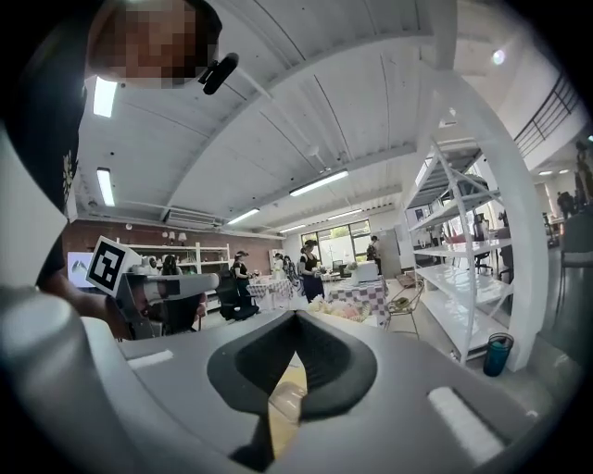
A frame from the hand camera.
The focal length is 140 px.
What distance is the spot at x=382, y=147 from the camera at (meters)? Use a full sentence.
From where the picture was taken, the spot at x=382, y=147 is about 2.018 meters away.
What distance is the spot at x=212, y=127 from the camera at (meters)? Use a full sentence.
From where the picture was taken, the spot at x=212, y=127 is about 1.301 meters away.
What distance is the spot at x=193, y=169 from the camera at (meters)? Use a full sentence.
From where the picture was taken, the spot at x=193, y=169 is about 1.681 meters away.
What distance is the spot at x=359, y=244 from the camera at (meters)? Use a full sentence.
From where the picture was taken, the spot at x=359, y=244 is about 4.670 meters away.
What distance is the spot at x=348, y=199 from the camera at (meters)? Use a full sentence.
From where the picture was taken, the spot at x=348, y=199 is about 4.182 meters away.
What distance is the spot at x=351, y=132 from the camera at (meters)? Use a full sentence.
From where the picture was taken, the spot at x=351, y=132 is about 1.716 meters away.
